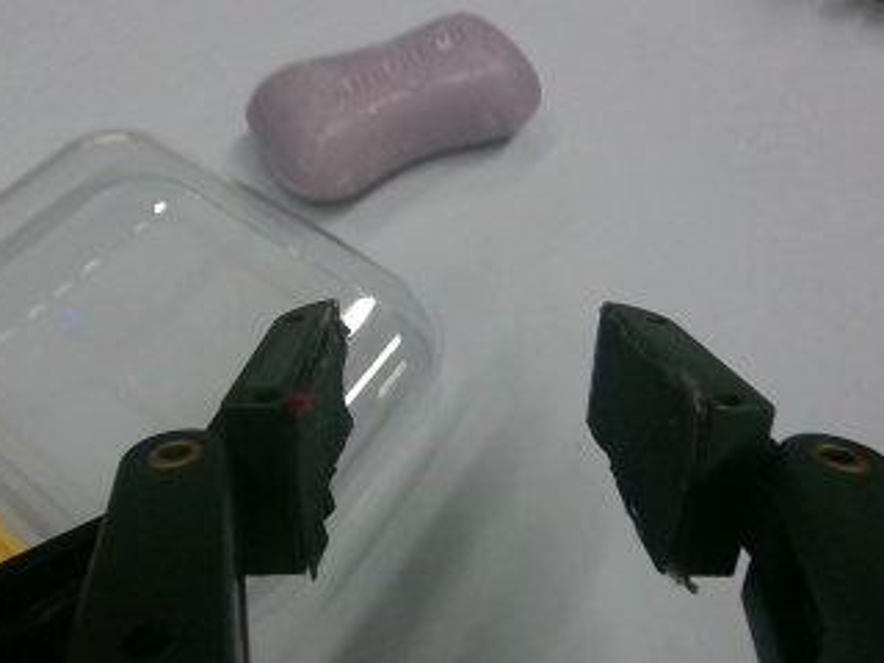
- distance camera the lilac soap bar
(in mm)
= 180
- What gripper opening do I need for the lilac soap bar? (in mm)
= 39
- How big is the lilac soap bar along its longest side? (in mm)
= 91
